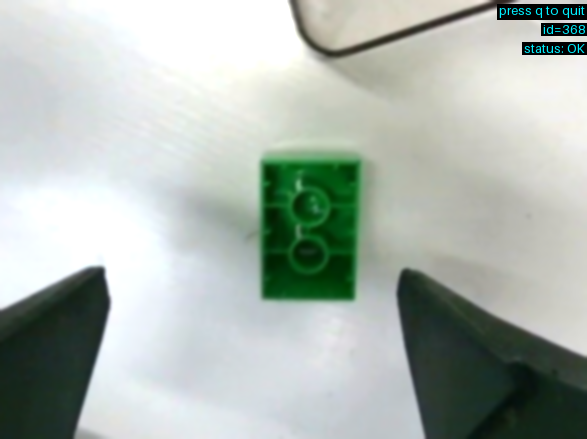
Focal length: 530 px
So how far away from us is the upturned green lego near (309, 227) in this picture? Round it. 7 inches
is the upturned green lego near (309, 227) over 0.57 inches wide yes
